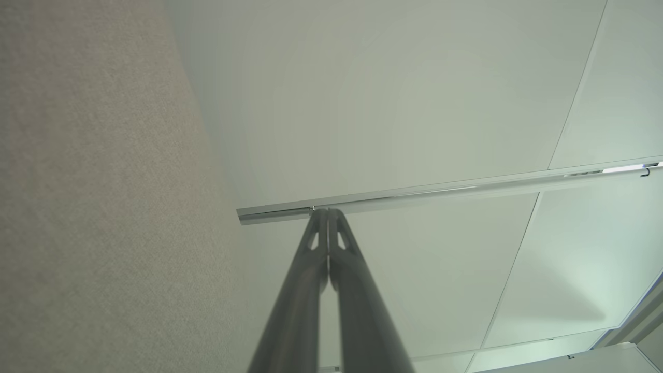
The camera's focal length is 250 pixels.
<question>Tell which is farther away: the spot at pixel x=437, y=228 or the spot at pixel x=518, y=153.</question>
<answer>The spot at pixel x=437, y=228.</answer>
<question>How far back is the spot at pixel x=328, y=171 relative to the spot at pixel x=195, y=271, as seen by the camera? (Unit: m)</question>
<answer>~0.47 meters.</answer>
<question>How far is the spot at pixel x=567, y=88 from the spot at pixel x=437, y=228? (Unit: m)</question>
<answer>~0.55 meters.</answer>
